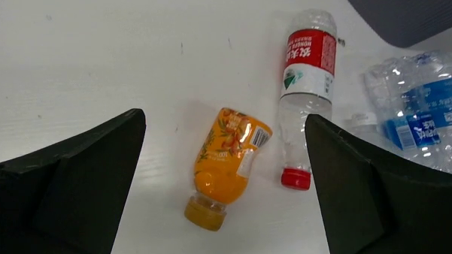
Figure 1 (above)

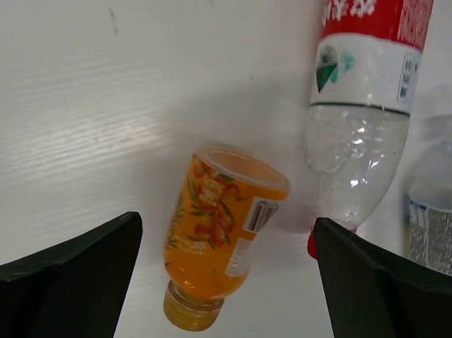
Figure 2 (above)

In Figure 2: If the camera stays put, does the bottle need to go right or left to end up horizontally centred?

left

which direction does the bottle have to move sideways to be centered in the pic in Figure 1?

left

